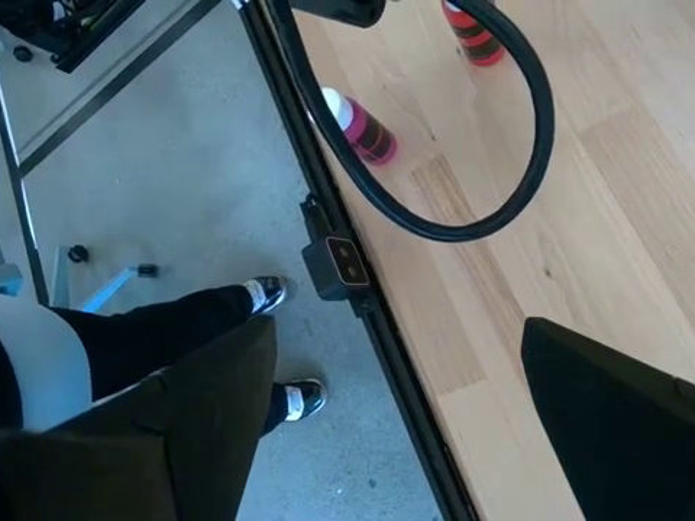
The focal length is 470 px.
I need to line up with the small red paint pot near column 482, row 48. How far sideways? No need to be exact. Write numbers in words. Eight centimetres right
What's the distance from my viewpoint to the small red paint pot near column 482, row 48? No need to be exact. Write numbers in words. Thirty-six centimetres
